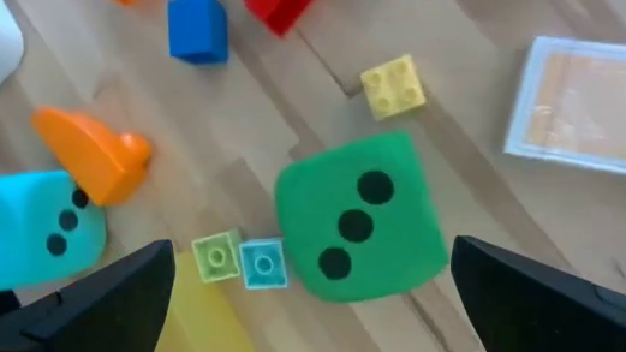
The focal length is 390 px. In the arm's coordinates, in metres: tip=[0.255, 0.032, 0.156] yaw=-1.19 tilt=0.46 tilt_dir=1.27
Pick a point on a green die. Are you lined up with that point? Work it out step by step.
Green die: at (359, 220)
Going straight down, the gripper lands at: (371, 219)
Gap right in the image ≈ -0.006 m
Gap up in the image ≈ -0.001 m
Image right, in the arm's axes = (cos(yaw), sin(yaw)) = (cos(-1.19), sin(-1.19)) = (0.372, -0.928)
Image up, in the arm's axes = (-sin(yaw), cos(yaw)) = (0.928, 0.372)
Move = gap right * image right + gap up * image up = -0.006 * (0.372, -0.928) + (-0.001) * (0.928, 0.372) = (-0.003, 0.005) m
Goal = tip + move = (0.255, 0.032) + (-0.003, 0.005) = (0.252, 0.037) m
Length of the move = sqrt((-0.003)^2 + 0.005^2) = 0.006 m
Lined up (within 0.02 m)? 0.006 < 0.02, so yes
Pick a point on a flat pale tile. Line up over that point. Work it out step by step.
Flat pale tile: at (592, 106)
Going straight down, the gripper lands at: (371, 219)
Gap right in the image ≈ 0.108 m
Gap up in the image ≈ 0.059 m
Image right, in the arm's axes = (cos(yaw), sin(yaw)) = (cos(-1.19), sin(-1.19)) = (0.372, -0.928)
Image up, in the arm's axes = (-sin(yaw), cos(yaw)) = (0.928, 0.372)
Move = gap right * image right + gap up * image up = 0.108 * (0.372, -0.928) + 0.059 * (0.928, 0.372) = (0.095, -0.078) m
Goal = tip + move = (0.255, 0.032) + (0.095, -0.078) = (0.350, -0.046) m
Length of the move = sqrt(0.095^2 + (-0.078)^2) = 0.123 m
Lined up to begin with (within 0.02 m)? 0.123 >= 0.02, so no
